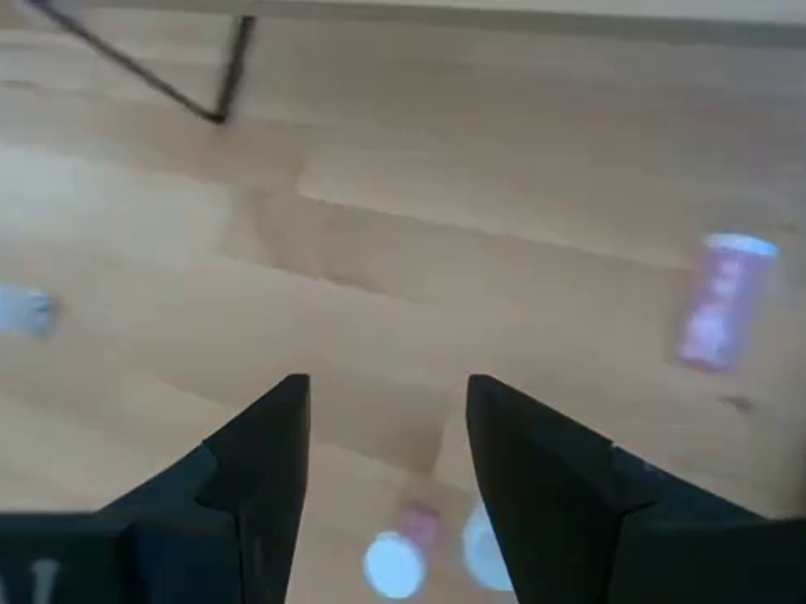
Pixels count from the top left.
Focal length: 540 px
camera depth of the pink bottle at (719, 302) ... 258 millimeters
the pink bottle at (719, 302) max extent ... 68 millimeters
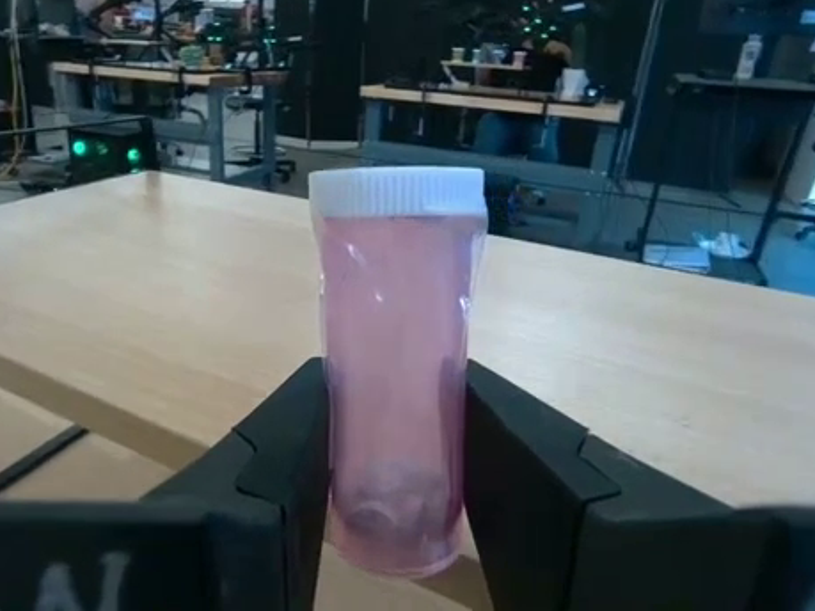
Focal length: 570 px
camera depth of the pink bottle at (395, 389) ... 84 millimeters
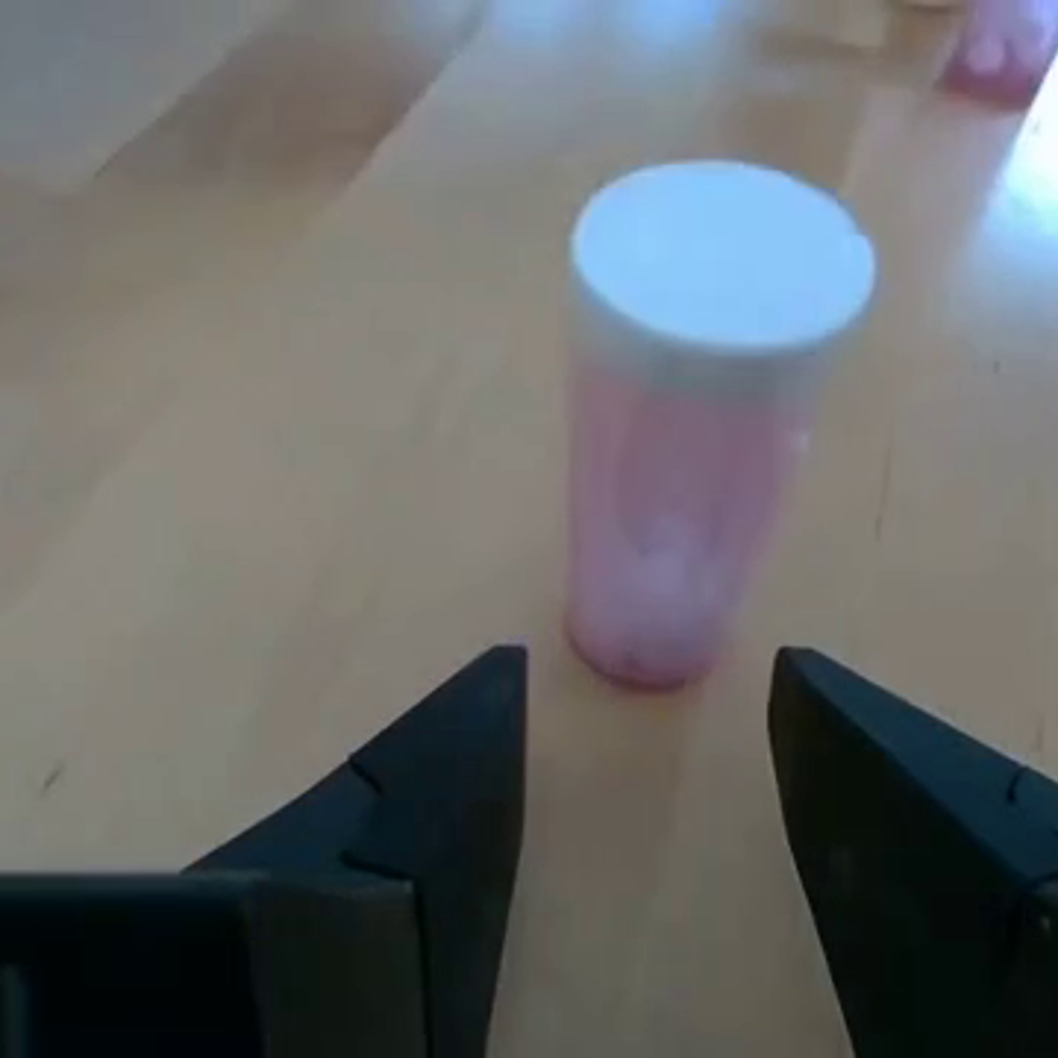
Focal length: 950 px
camera depth of the white cap at (724, 257) ... 82 millimeters
